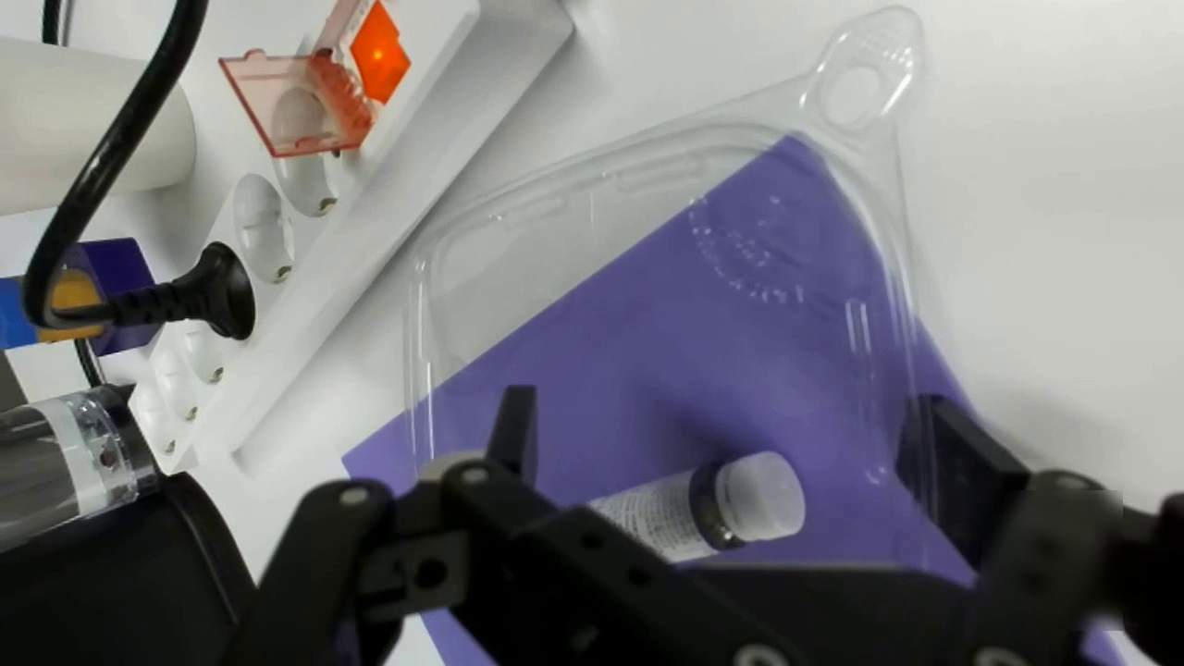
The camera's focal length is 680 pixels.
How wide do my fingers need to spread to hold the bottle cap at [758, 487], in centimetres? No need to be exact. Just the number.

2

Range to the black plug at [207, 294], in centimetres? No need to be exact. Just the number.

26

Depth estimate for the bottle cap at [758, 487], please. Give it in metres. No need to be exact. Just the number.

0.17

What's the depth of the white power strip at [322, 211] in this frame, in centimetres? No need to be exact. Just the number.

23

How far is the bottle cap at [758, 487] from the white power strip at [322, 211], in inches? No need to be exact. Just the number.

6

